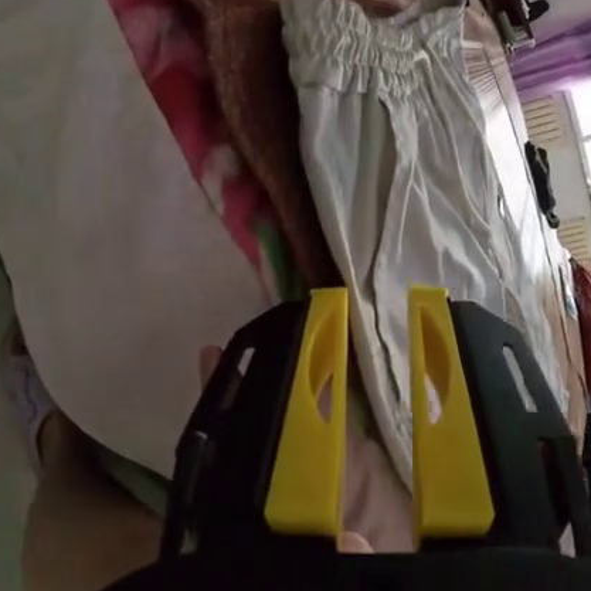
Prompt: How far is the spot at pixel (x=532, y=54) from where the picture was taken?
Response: 4160 mm

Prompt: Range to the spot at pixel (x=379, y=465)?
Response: 418 mm

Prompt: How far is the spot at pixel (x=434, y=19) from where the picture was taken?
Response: 566 mm

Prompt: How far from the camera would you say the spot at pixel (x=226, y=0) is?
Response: 264 mm

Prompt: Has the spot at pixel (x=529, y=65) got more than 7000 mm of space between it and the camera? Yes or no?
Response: No

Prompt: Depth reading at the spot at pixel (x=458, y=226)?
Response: 560 mm

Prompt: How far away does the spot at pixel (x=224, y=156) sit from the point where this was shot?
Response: 294 mm

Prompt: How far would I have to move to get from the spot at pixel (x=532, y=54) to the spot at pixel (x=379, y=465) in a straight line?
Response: 5908 mm

